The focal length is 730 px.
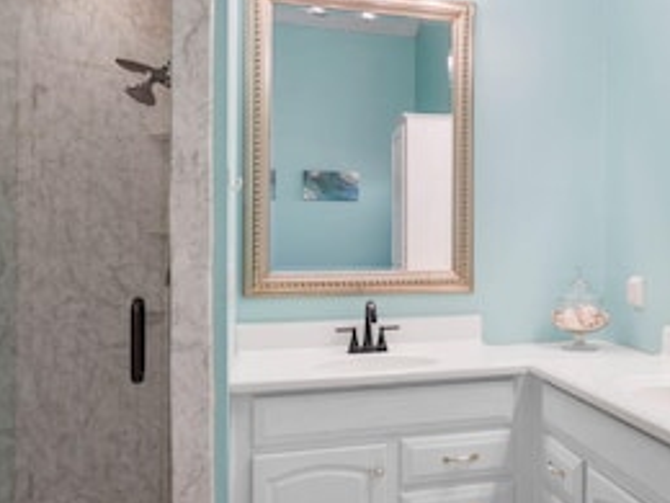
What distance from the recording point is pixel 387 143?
272 cm

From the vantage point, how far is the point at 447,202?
2736 mm

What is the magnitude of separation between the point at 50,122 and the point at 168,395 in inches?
43.3

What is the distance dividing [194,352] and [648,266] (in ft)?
5.04

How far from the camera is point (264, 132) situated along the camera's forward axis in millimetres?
2668

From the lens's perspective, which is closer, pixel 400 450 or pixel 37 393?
pixel 400 450

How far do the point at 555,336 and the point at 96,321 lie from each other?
169cm

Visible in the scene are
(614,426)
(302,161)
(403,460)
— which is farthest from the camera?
(302,161)

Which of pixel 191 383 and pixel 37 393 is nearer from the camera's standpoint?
pixel 191 383

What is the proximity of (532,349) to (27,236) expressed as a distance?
1.80 m

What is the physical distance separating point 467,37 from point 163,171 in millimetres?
1212

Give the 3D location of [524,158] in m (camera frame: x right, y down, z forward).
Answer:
(0.75, -0.36, 2.76)

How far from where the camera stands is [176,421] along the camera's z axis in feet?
6.42

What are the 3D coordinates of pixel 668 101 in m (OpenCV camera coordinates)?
(1.14, -0.51, 2.30)

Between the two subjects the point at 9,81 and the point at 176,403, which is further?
the point at 9,81

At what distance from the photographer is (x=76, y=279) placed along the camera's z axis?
2885 millimetres

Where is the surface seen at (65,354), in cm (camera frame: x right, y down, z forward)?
(-91, 37, 296)

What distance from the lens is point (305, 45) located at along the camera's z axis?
2.70 m

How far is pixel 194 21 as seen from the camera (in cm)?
191

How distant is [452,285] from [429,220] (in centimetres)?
26

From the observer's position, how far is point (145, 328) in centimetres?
227

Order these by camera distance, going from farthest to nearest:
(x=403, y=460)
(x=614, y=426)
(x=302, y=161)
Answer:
(x=302, y=161)
(x=403, y=460)
(x=614, y=426)

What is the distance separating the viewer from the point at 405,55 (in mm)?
2731
